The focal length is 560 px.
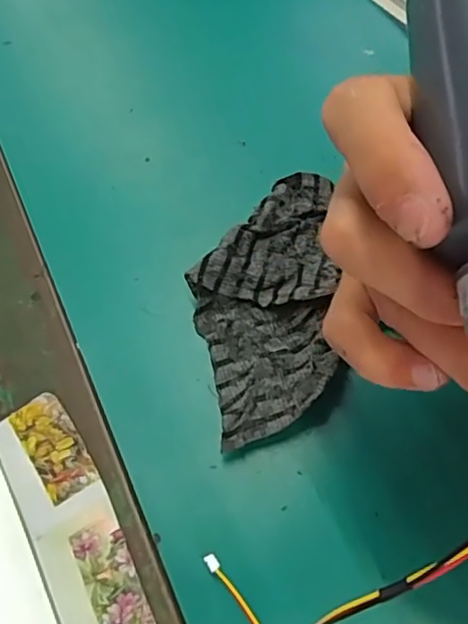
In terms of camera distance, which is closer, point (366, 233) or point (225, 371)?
point (366, 233)

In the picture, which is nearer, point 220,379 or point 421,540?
point 421,540

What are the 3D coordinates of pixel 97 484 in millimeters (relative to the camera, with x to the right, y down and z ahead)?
(-61, 77, 278)

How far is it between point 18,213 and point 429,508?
11.34 inches

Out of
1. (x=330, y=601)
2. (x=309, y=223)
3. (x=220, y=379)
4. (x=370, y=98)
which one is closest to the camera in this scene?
(x=370, y=98)

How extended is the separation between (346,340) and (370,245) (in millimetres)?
40

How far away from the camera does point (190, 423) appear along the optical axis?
295 millimetres

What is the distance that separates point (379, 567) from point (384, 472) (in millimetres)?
40

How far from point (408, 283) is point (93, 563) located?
0.202m

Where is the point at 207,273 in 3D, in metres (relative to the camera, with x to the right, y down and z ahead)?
(-0.013, -0.023, 0.306)

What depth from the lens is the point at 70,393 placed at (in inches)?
11.89

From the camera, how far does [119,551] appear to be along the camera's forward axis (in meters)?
0.266

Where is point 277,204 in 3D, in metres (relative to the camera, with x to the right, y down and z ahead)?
(0.027, -0.065, 0.325)

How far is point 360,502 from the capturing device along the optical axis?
0.270m

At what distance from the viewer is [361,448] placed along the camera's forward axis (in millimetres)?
276

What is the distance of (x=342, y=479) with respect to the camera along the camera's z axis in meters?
0.274

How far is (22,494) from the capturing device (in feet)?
0.914

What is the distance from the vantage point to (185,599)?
0.866 feet

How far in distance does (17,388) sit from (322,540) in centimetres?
17.1

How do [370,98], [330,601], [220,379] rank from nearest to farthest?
[370,98] → [330,601] → [220,379]

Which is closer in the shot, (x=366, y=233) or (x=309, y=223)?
(x=366, y=233)

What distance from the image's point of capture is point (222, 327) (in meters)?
0.297

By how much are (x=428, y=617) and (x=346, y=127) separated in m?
0.216
